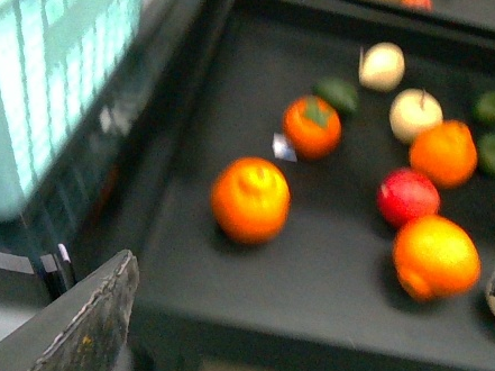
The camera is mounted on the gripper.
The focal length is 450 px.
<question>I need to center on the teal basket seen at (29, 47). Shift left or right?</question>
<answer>Left.</answer>
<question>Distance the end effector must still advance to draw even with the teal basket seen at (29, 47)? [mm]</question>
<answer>206 mm.</answer>
